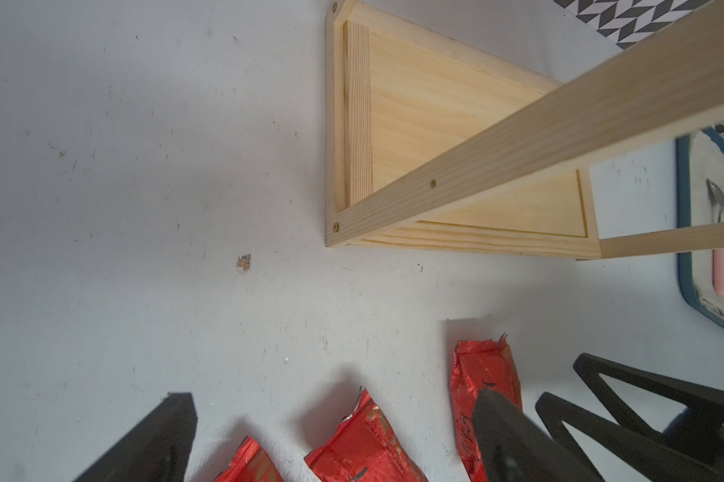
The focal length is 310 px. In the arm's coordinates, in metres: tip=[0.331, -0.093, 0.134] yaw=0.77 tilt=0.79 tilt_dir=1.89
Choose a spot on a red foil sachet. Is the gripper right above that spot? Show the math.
Red foil sachet: pixel (362, 453)
Spot straight below the gripper: (245, 347)
Offset right in the picture ≈ 0.072 m
Offset up in the picture ≈ -0.060 m
Picture right, in the arm's axes = (cos(yaw), sin(yaw)) = (cos(0.77), sin(0.77)) = (0.718, 0.696)
Picture up, in the arm's axes = (-sin(yaw), cos(yaw)) = (-0.696, 0.718)
Move = offset right × picture right + offset up × picture up = 0.072 × (0.718, 0.696) + (-0.060) × (-0.696, 0.718) = (0.093, 0.007) m
Goal = tip + move = (0.331, -0.093) + (0.093, 0.007) = (0.424, -0.086) m
Distance to move = √(0.093² + 0.007²) = 0.093 m
Lined up (within 0.02 m)? 0.093 ≥ 0.02, so no
